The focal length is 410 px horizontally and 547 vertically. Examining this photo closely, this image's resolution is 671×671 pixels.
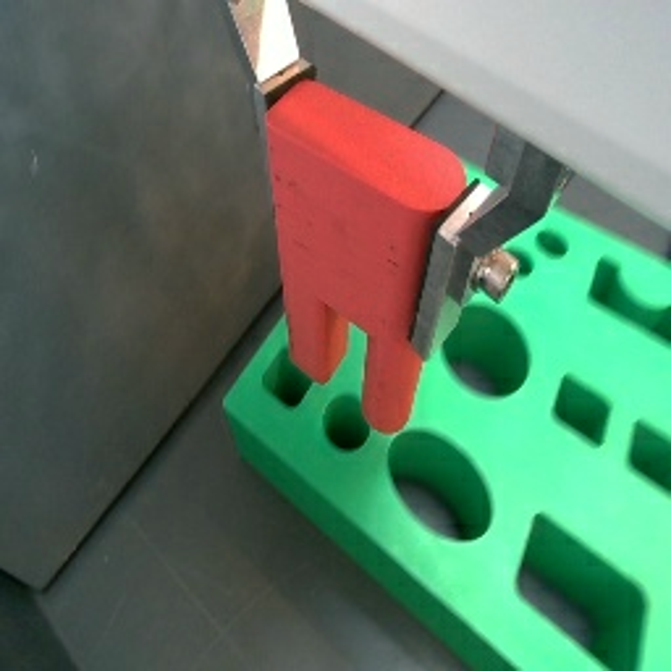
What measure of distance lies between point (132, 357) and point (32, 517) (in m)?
0.085

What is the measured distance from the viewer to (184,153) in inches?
11.29

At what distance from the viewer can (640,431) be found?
231 millimetres

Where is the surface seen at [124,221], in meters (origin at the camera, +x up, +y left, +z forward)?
(0.056, 0.131, 0.262)

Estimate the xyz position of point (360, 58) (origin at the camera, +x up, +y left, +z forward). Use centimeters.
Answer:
(20.0, -3.1, 38.9)

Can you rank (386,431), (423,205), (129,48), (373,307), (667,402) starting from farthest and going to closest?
(129,48), (667,402), (386,431), (373,307), (423,205)

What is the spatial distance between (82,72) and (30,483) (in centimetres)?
18.5

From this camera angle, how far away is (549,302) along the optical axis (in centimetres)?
26.5

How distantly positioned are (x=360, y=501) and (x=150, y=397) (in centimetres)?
15.0

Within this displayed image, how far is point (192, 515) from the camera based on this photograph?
0.256 meters

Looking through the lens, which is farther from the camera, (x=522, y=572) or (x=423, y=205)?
(x=522, y=572)

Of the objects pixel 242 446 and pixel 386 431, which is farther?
pixel 242 446

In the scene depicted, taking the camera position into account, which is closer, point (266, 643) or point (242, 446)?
point (266, 643)

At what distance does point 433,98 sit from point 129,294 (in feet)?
1.213

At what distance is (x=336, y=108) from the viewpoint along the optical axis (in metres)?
0.131

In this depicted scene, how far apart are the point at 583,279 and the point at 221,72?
0.279m

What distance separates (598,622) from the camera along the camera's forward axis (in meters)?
0.220

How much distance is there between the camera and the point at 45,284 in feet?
0.772

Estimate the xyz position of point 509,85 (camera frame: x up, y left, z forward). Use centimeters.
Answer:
(3.1, -3.0, 6.7)

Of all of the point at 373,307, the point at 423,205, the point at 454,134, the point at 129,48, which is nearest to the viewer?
the point at 423,205

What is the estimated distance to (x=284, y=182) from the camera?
0.138m

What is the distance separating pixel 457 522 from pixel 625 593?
0.083m

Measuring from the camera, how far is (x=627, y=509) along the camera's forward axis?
204 millimetres
